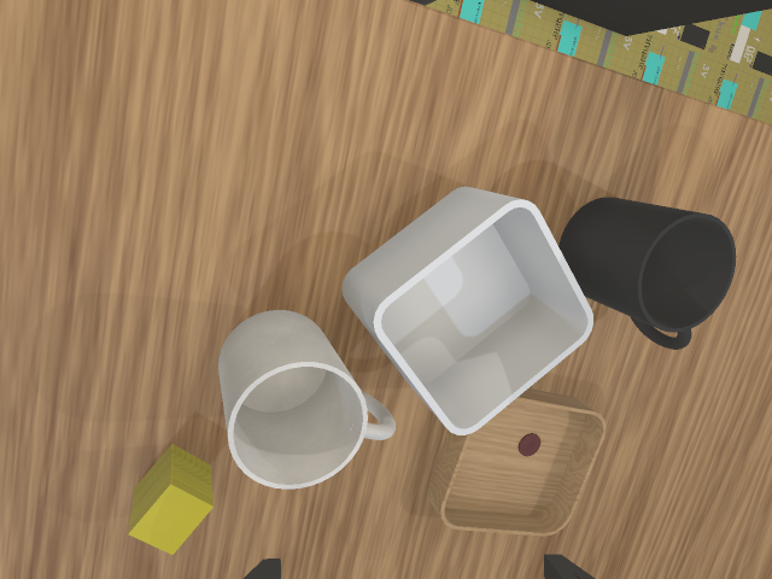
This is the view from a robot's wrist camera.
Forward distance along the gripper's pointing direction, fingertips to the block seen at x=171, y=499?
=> Around 23 centimetres
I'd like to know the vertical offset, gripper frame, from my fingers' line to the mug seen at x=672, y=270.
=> 7 centimetres up
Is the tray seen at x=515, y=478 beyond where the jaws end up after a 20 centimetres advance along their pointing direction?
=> Yes
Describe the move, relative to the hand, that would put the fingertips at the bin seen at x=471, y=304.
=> 7 centimetres right, 5 centimetres up and 32 centimetres forward
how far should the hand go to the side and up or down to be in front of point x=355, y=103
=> 2 centimetres left and 19 centimetres up
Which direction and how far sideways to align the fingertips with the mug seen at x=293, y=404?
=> 7 centimetres left
